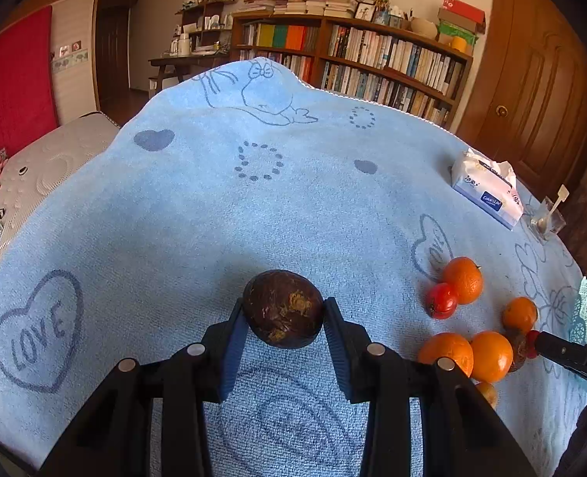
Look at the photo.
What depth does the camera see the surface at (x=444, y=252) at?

About 195 millimetres.

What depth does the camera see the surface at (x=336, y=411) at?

About 101 millimetres.

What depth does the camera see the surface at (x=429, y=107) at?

About 928 millimetres.

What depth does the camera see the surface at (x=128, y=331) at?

About 95 millimetres.

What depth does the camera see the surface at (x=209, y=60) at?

About 1369 millimetres.

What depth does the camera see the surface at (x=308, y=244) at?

About 173 millimetres.

